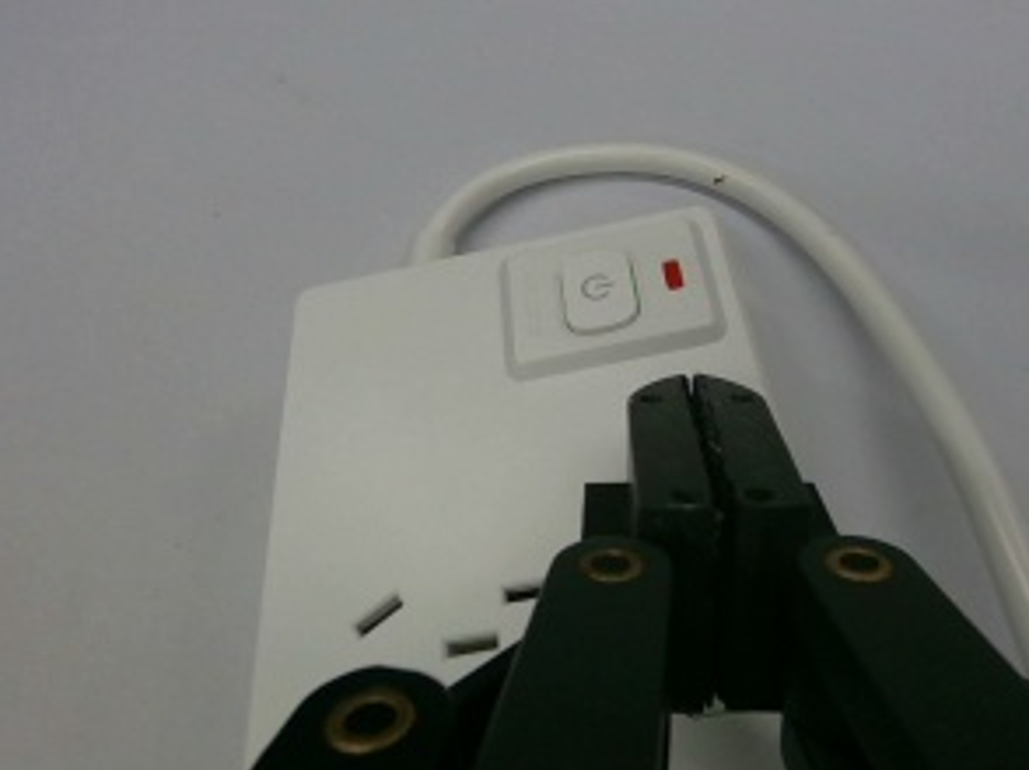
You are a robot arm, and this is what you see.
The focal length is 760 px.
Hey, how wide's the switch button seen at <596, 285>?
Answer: 12 mm
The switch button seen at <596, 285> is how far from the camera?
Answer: 137 mm
